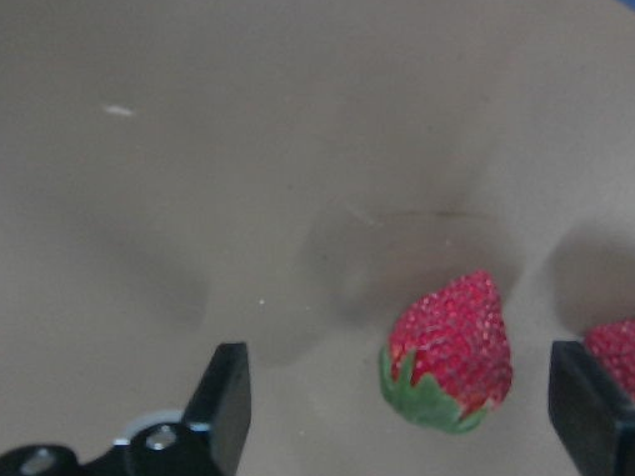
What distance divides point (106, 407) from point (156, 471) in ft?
0.271

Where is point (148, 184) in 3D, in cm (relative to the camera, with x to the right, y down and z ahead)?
(-3.8, -1.2, 13.6)

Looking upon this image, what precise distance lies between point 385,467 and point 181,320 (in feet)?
0.264

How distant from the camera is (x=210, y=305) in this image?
153 mm

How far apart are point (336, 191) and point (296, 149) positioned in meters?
0.014

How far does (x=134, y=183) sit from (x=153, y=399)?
6.8 centimetres

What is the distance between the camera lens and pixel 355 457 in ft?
0.594

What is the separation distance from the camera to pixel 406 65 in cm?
12.0

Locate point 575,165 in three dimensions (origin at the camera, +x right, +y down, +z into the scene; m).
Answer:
(0.059, -0.017, 0.130)

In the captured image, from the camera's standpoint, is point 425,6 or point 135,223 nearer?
point 425,6

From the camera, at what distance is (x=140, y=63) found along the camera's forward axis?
122 mm

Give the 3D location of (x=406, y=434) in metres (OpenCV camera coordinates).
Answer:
(0.027, 0.059, 0.176)

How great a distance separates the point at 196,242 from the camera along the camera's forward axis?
0.470 ft

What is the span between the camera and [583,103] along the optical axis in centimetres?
12.3

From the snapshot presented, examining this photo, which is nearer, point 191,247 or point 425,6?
point 425,6

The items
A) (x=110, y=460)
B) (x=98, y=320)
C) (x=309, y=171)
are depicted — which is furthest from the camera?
(x=98, y=320)

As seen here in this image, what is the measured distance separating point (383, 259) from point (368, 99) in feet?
0.134

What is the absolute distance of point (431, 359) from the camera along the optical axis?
0.426 ft

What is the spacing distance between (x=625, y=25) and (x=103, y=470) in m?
0.131

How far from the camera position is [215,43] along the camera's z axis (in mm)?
119

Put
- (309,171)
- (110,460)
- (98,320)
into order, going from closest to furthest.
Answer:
(110,460), (309,171), (98,320)

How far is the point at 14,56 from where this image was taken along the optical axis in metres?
0.122

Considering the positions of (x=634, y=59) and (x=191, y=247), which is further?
(x=191, y=247)
